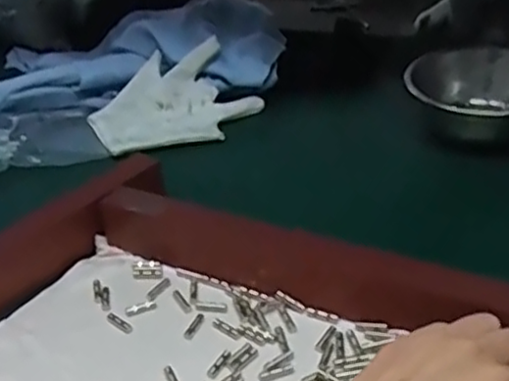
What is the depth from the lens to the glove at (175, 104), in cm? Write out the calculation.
Edge pixels: (97, 138), (220, 45)
Real size across the line of sight ~ 14.7 cm
Size in the image = sqrt((220 - 97)**2 + (138 - 45)**2) = 154 px
Focal length ~ 660 px
Distance = focal length * real size / size in the image = 660 * 14.7 / 154 = 63.0 cm
